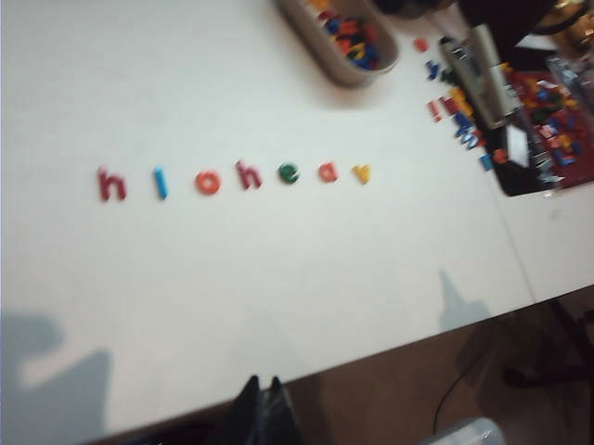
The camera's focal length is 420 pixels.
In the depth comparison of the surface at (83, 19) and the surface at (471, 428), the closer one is the surface at (83, 19).
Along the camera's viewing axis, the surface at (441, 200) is 572 mm out.
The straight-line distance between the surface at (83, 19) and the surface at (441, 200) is 468 mm.
